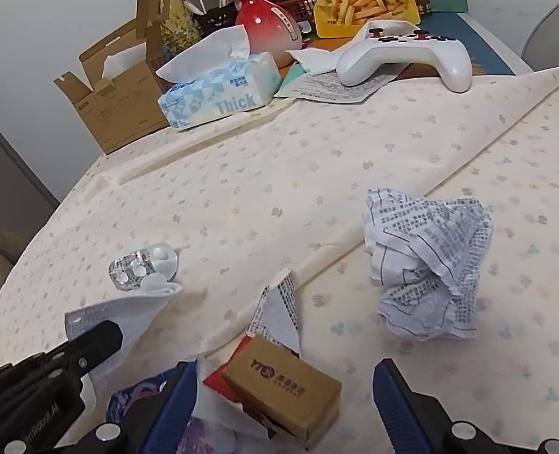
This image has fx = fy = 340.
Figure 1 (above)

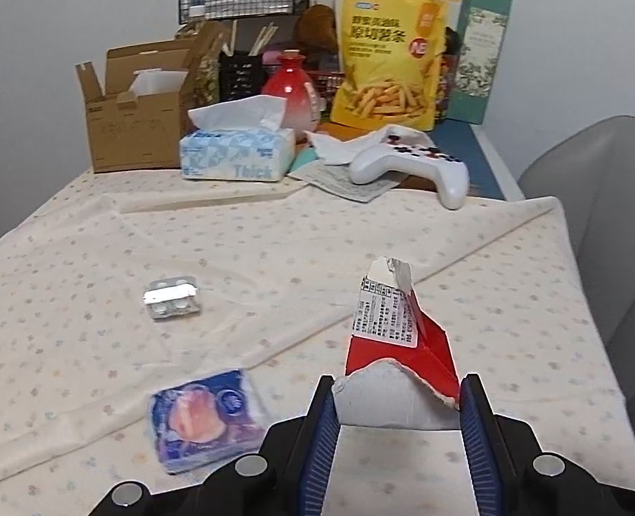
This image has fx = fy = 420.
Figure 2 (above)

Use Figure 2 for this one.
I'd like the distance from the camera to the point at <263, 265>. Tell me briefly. Estimated at 383 mm.
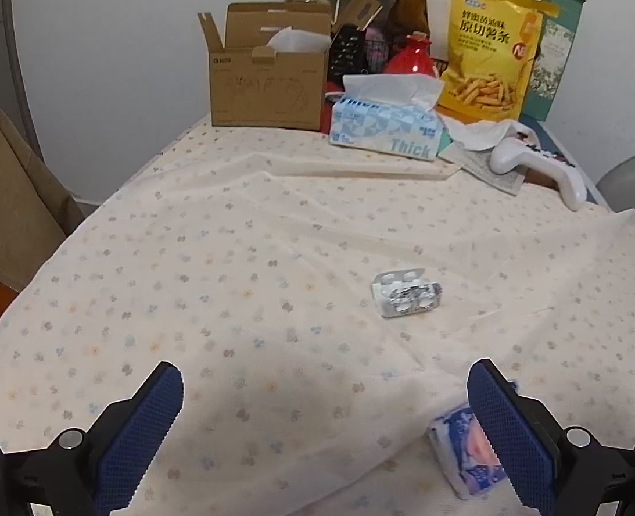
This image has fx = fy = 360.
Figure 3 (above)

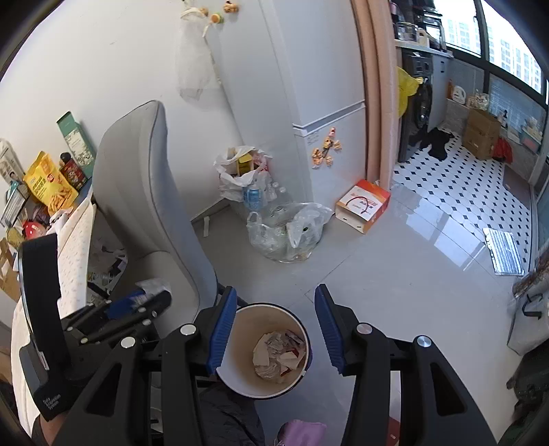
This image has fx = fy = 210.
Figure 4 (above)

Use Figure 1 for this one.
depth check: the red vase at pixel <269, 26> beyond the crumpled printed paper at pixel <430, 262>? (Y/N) Y
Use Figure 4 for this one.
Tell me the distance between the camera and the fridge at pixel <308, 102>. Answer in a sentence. That's 638 mm.
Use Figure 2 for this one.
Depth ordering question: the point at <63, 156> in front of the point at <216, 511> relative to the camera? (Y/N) N
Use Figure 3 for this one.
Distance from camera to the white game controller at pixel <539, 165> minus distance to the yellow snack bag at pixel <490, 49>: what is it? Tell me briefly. Around -109 mm, I think.
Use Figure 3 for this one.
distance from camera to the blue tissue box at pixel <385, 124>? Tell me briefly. Close to 410 mm.
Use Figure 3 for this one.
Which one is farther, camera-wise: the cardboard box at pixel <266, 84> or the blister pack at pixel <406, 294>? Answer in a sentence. The cardboard box is deeper.
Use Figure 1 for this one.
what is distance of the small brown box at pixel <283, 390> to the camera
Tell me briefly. Around 122 mm.
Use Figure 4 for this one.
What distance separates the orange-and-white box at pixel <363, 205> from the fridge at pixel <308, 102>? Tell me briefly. roughly 597 mm
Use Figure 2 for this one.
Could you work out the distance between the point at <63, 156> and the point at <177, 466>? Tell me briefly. Somewhere around 1291 mm.
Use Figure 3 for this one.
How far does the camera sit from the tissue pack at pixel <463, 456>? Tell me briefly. Somewhere near 167 mm.
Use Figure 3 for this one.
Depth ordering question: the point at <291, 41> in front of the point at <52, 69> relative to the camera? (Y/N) Y
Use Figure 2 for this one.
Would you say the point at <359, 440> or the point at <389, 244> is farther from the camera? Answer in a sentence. My answer is the point at <389, 244>.
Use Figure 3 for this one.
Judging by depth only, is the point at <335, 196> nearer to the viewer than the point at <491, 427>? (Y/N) N
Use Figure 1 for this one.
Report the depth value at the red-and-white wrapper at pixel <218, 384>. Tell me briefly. Around 130 mm.
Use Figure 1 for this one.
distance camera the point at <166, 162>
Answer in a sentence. That's 383 mm.
